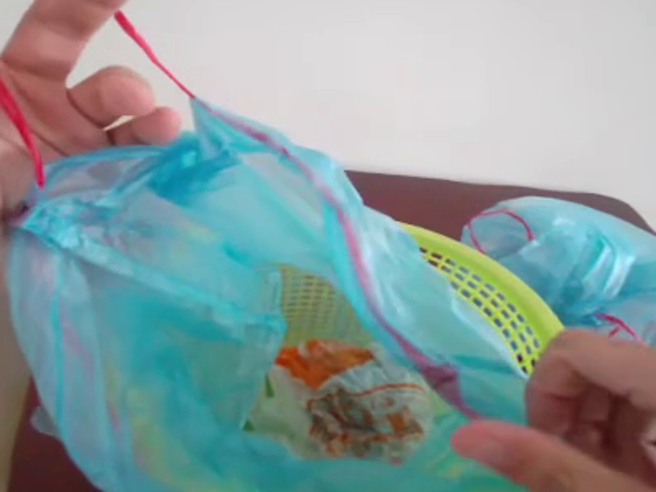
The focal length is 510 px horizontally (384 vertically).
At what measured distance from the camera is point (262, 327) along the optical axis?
30.5 centimetres

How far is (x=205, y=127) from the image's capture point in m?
0.192

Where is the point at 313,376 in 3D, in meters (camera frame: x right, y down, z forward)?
(-0.010, 0.108, 0.340)

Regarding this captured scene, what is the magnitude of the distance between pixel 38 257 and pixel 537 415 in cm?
20.1

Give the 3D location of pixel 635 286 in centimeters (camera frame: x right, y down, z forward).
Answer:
(26.0, 4.3, 45.4)

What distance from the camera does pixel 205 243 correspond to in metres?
0.255

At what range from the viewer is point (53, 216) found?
0.572ft

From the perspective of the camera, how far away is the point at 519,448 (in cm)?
16.9

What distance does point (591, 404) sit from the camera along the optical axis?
21.9cm

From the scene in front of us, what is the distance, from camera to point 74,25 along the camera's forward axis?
0.527ft

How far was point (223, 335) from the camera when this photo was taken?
0.938 ft

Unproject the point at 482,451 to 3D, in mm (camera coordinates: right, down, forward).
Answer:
(48, 84, 173)

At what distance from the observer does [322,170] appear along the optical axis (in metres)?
0.188
